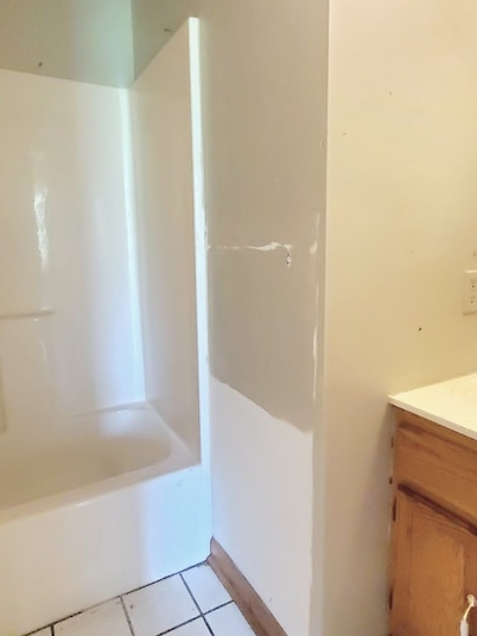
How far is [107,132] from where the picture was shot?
1.92 metres

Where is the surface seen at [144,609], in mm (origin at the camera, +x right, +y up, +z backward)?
(-292, -928, -1408)

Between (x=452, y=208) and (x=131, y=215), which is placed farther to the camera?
(x=131, y=215)

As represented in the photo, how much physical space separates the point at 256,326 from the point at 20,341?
1215mm

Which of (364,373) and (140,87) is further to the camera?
(140,87)

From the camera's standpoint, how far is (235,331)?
50.1 inches

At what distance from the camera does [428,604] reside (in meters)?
0.98

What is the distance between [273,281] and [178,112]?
78 cm

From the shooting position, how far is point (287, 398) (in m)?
1.04

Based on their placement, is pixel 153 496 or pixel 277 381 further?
pixel 153 496

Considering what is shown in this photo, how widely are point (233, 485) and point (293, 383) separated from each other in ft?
1.84

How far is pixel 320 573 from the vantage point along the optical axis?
99 centimetres

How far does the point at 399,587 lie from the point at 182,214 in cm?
128

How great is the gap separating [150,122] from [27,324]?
38.9 inches

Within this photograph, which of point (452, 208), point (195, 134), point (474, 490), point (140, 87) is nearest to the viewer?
point (474, 490)

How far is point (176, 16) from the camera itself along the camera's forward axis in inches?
56.5

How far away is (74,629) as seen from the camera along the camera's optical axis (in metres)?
1.35

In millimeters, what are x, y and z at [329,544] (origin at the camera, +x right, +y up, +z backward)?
(215, -520, -977)

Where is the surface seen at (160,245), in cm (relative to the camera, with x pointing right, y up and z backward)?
(-31, 30, -174)

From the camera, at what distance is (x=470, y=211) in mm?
1019

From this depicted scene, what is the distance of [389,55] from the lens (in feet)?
2.75

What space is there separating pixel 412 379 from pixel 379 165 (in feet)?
1.70

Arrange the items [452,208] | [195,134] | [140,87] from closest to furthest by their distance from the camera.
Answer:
[452,208]
[195,134]
[140,87]
